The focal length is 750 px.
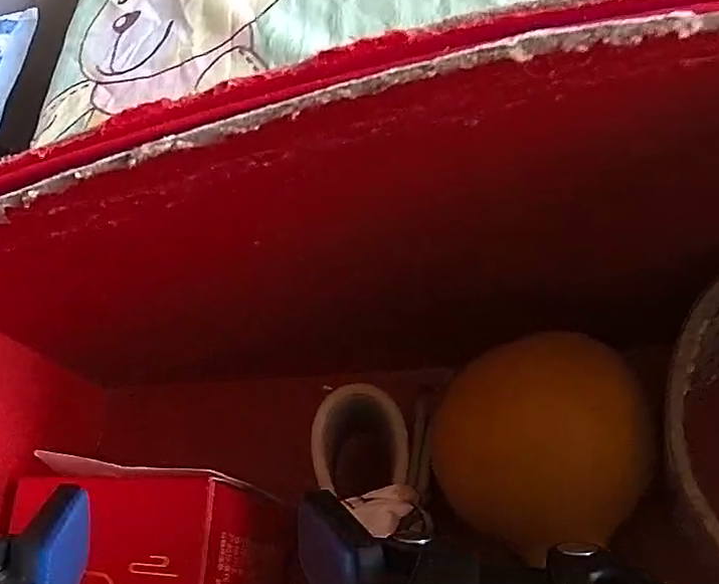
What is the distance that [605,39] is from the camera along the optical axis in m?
0.110

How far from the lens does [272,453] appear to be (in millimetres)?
244

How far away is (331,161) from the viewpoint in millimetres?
143

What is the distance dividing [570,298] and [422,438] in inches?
2.09

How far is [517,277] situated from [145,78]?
26.2 cm

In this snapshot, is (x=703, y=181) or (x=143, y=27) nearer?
(x=703, y=181)

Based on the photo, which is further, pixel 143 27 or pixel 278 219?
pixel 143 27

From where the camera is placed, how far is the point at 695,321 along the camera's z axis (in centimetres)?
15.2

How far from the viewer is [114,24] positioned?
408 millimetres

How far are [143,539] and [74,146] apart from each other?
10.9 cm

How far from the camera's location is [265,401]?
0.830ft

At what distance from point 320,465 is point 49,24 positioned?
56.3cm

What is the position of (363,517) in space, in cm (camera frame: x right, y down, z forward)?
(0.2, 5.2, 17.1)

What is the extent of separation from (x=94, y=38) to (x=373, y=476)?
33.8 centimetres

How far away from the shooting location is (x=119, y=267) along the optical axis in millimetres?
185

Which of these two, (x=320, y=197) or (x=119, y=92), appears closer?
(x=320, y=197)

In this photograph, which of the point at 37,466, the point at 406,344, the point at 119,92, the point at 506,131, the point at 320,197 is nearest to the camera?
the point at 506,131

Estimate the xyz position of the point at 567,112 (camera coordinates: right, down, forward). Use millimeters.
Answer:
(37, -31, 126)

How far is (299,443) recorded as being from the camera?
24.1 cm

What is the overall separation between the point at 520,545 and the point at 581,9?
0.120 metres

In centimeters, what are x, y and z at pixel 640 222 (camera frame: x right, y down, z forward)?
(6.2, -1.5, 15.5)

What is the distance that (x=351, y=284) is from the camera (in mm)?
188

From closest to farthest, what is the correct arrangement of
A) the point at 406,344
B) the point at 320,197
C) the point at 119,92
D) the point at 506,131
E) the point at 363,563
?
the point at 363,563
the point at 506,131
the point at 320,197
the point at 406,344
the point at 119,92
